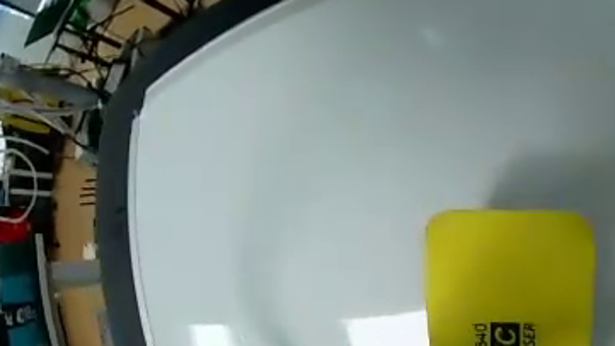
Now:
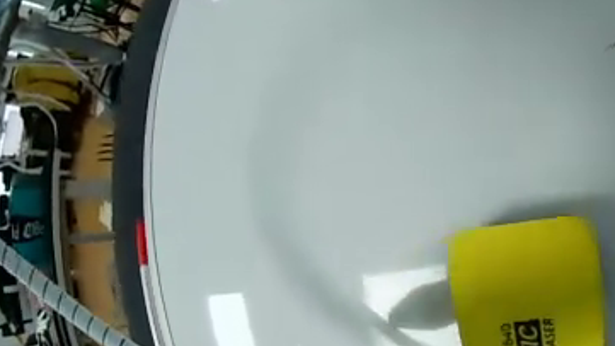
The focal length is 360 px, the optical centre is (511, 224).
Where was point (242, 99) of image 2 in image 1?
out of view
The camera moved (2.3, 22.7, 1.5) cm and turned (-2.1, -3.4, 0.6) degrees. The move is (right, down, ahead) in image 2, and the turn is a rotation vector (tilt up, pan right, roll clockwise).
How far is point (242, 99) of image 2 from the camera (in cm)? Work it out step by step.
Match in image 1: out of view, so can't triangulate
Depth ≈ 15.5 cm
